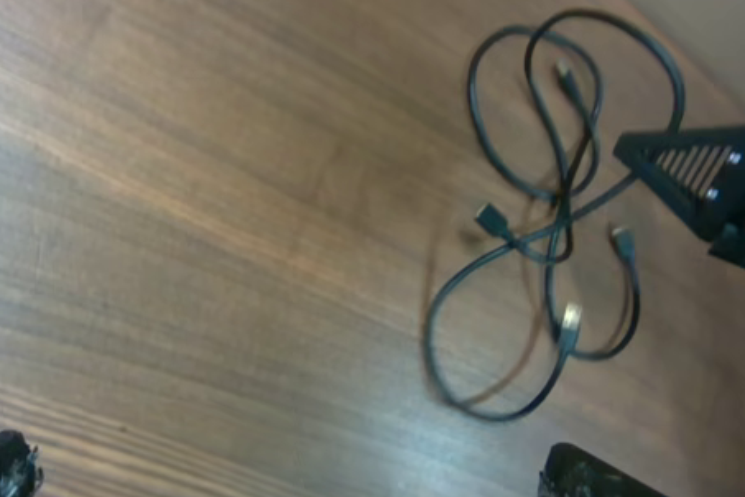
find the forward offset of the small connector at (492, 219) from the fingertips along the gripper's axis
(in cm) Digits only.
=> 32.6
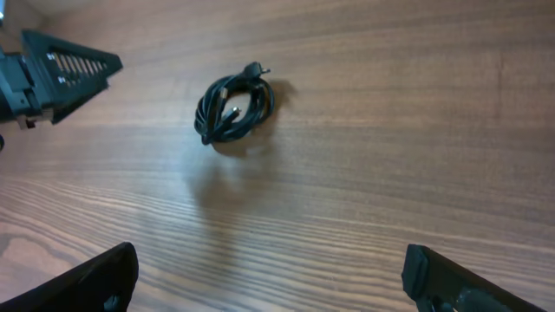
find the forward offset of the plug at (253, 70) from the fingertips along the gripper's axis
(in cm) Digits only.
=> 32.2
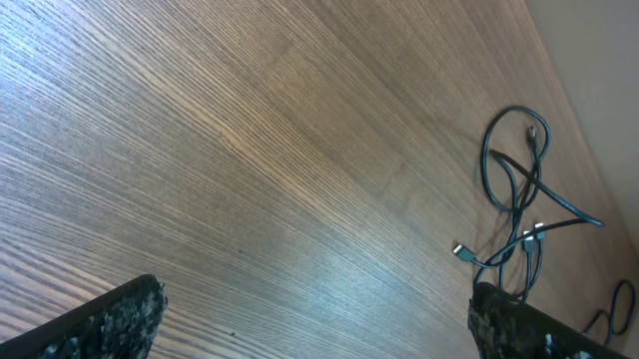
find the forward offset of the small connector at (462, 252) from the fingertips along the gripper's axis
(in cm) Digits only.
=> 25.8
